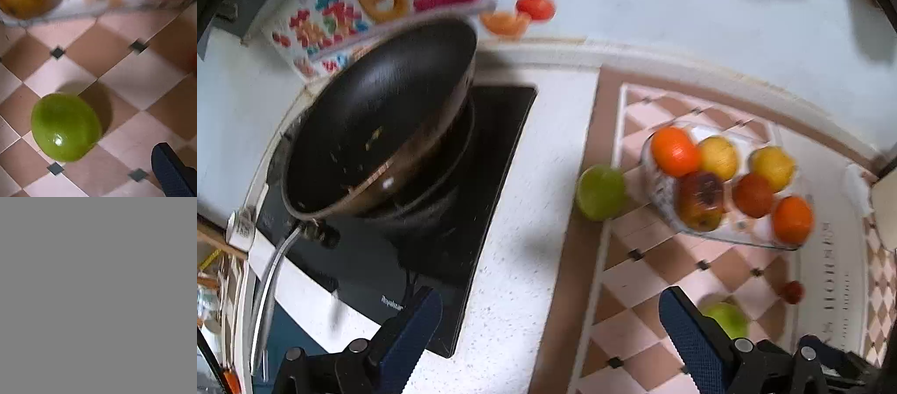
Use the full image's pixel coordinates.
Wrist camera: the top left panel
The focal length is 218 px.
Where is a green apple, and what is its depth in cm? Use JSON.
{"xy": [66, 141], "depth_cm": 16.1}
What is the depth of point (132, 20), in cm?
20.3
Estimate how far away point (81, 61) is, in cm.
21.7
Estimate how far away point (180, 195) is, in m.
0.074
